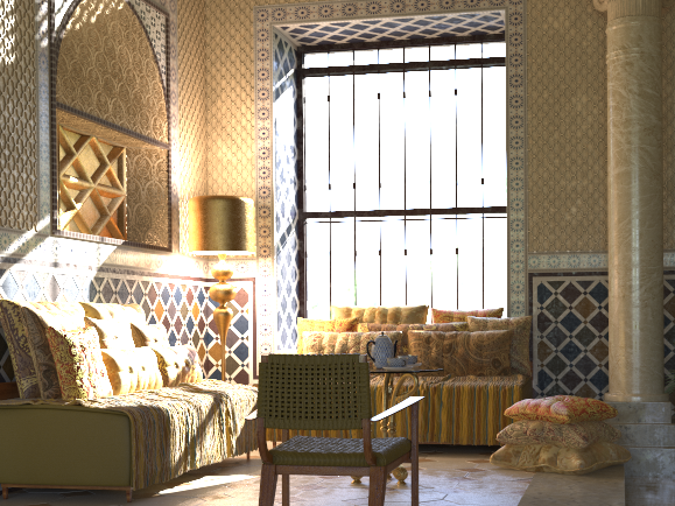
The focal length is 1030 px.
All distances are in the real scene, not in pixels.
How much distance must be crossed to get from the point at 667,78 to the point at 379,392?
4.76 meters

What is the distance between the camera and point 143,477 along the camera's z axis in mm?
7991

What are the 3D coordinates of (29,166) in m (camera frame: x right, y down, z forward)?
(-2.62, -0.73, 9.15)

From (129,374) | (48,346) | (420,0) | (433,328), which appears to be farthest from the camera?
(420,0)

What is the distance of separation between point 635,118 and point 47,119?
5768 mm

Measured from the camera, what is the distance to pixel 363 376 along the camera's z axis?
5.61m

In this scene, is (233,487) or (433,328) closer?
(233,487)

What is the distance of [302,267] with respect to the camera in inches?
531

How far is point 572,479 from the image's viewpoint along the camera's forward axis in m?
8.73

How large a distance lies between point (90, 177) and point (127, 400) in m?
3.03

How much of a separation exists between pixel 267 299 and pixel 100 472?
15.9 ft

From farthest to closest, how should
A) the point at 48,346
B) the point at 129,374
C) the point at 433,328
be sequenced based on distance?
the point at 433,328
the point at 129,374
the point at 48,346

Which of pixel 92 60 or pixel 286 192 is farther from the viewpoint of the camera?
pixel 286 192

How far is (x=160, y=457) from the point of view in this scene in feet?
27.1

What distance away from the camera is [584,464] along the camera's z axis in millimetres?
8906

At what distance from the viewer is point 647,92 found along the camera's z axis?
10.7 meters

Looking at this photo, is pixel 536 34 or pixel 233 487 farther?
pixel 536 34

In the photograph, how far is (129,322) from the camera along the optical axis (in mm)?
10149

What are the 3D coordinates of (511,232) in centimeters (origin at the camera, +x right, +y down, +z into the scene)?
(200, -24, 1183)

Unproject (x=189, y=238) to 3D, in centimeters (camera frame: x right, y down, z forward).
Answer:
(-166, -15, 1184)

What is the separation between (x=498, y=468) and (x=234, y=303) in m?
4.43

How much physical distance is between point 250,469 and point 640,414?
4.02 meters

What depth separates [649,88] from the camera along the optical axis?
35.0 ft
